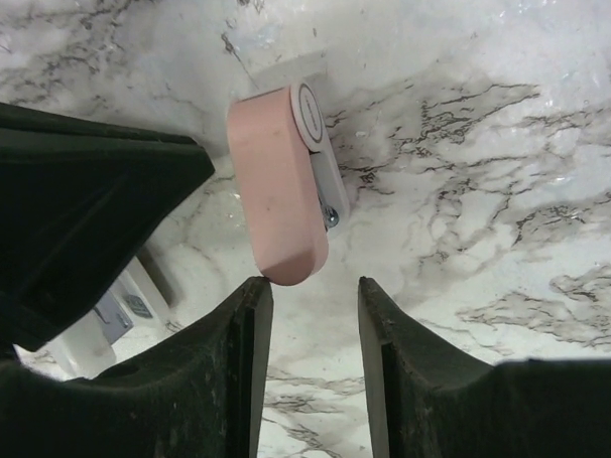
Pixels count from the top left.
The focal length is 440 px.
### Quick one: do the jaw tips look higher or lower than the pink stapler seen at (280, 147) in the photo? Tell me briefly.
In the photo, the jaw tips appear lower than the pink stapler seen at (280, 147).

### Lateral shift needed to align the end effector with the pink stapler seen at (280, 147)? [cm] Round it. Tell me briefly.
1 cm to the left or so.

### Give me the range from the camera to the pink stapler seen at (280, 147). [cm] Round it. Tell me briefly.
Close to 14 cm.

